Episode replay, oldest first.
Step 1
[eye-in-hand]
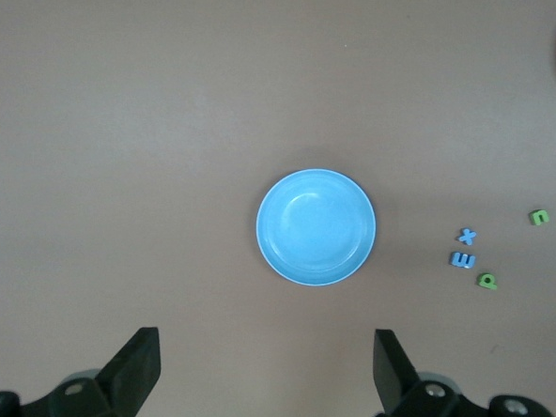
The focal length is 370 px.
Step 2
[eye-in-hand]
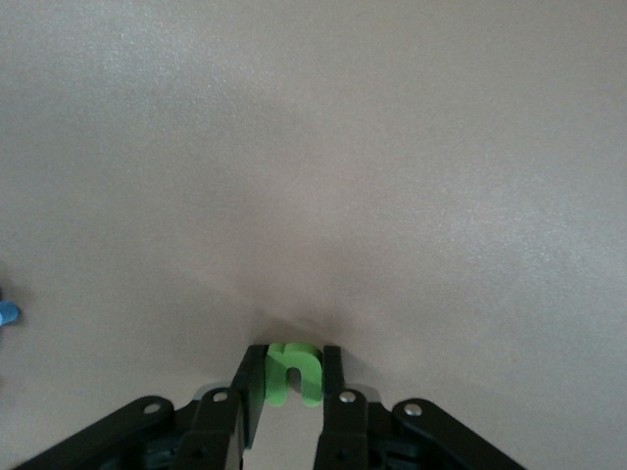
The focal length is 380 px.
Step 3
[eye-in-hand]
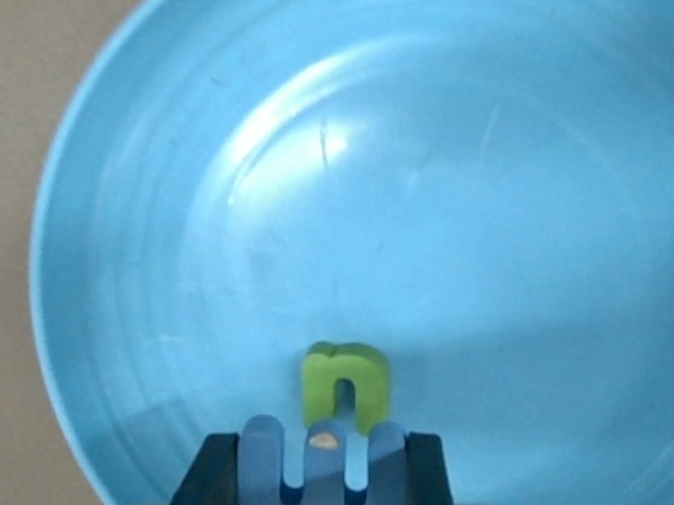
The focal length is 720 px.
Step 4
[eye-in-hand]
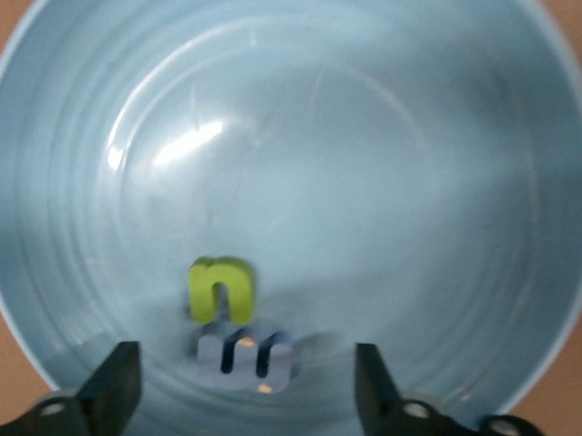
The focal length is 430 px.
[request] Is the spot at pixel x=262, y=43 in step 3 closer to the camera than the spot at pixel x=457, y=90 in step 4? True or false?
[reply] False.
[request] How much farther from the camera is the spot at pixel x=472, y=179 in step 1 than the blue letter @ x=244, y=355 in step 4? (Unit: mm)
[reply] 450 millimetres.
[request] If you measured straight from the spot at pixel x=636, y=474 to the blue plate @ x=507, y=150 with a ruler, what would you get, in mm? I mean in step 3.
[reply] Approximately 95 millimetres.
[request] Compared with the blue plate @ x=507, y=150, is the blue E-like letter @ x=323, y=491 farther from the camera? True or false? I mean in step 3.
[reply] False.
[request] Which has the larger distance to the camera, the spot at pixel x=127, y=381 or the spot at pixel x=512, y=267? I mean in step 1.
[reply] The spot at pixel x=512, y=267.
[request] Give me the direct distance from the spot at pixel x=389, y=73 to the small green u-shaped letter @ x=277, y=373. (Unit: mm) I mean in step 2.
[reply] Approximately 122 millimetres.
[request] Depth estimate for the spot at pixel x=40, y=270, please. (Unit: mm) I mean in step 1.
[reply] Approximately 667 millimetres.
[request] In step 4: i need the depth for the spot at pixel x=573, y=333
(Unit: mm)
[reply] Approximately 171 millimetres.
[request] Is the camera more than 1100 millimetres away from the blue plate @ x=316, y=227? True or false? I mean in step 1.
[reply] False.
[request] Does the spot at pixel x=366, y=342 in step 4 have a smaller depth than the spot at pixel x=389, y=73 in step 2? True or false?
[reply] False.
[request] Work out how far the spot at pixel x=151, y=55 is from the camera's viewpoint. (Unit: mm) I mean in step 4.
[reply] Approximately 145 millimetres.
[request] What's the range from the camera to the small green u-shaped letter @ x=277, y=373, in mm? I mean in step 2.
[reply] Approximately 150 millimetres.
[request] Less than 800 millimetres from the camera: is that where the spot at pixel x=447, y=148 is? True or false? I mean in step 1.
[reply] True.
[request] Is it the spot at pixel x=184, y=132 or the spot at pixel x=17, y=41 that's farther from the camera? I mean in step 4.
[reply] The spot at pixel x=184, y=132.
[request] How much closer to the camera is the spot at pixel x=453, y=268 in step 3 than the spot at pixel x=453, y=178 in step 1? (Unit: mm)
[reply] 426 millimetres.
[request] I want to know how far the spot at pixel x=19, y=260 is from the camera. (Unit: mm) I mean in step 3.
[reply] Approximately 212 millimetres.
